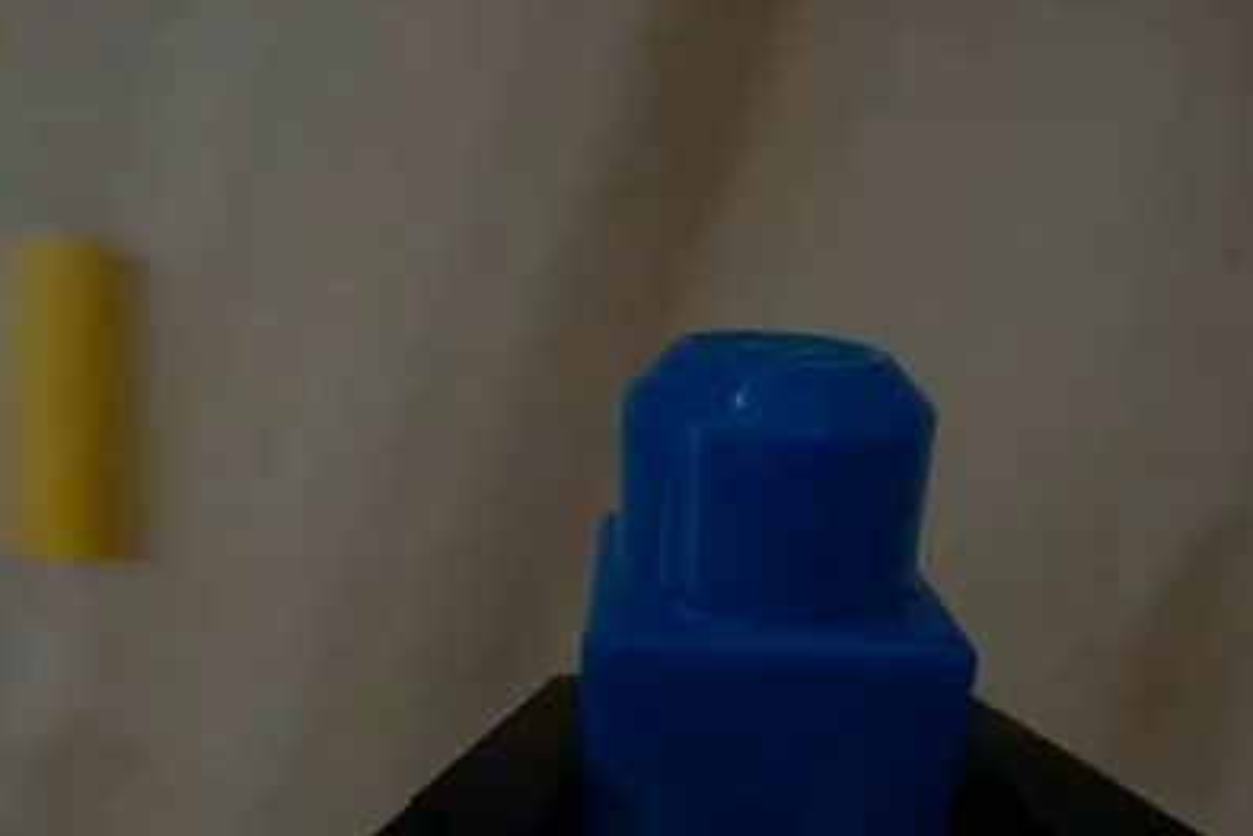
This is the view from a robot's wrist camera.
### Would the yellow bar at 68,397 need a longer hook than the blue brick at 776,719 to pull it in to the camera?
Yes.

### If every pixel's x is replaced by the image width minus x, which side of the blue brick at 776,719 does the yellow bar at 68,397 land on, left or right?
Right.

### Would the yellow bar at 68,397 get closer to the centre if the camera's view shifted right?
No.

### If paint floods the photo upward from the bottom, does the yellow bar at 68,397 stay clear of it longer than the blue brick at 776,719?
Yes.

